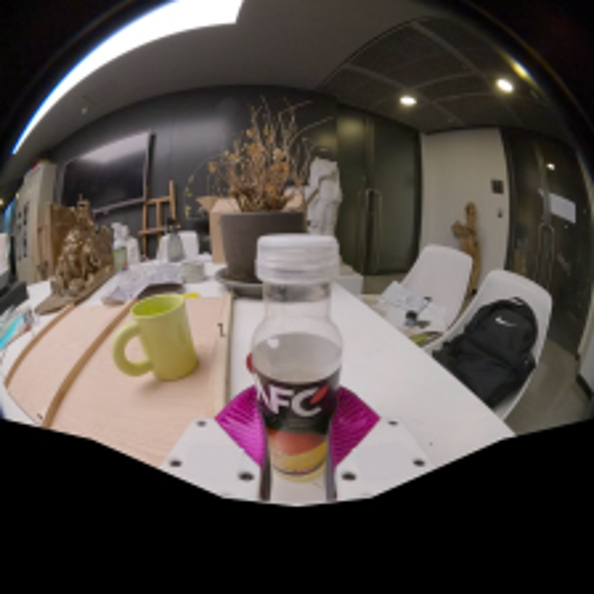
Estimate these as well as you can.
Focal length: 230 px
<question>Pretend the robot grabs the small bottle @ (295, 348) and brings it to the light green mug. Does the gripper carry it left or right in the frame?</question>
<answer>left</answer>
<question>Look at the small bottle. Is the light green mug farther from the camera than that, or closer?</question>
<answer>farther</answer>
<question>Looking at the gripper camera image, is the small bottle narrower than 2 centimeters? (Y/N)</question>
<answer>N</answer>
